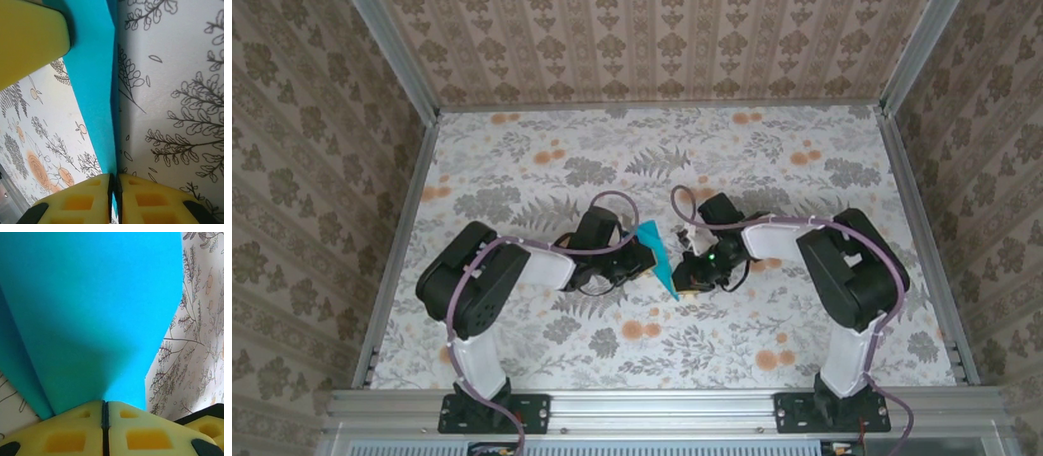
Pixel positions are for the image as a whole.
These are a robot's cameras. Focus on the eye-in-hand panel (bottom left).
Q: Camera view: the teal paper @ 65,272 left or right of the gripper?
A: Left
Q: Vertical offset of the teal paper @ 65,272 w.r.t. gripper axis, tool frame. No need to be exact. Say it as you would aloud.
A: Five centimetres up
